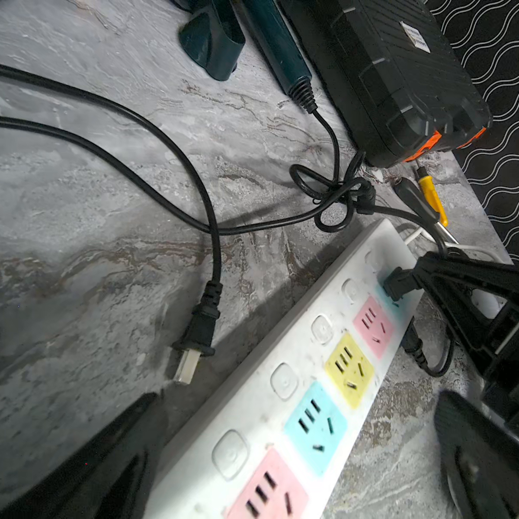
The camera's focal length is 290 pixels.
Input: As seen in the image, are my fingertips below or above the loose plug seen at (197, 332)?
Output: In the image, the fingertips are below the loose plug seen at (197, 332).
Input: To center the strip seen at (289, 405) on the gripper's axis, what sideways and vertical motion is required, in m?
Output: It's 0.01 meters left and 0.05 meters down in the gripper's frame.
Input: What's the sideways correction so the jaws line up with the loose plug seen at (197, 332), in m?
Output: Probably 0.06 meters left.
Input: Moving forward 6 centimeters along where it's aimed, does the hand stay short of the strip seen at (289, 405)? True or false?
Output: false
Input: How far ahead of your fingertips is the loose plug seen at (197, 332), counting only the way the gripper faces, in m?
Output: It's 0.06 meters.
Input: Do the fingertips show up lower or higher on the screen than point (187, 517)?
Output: The fingertips are higher in the photo.
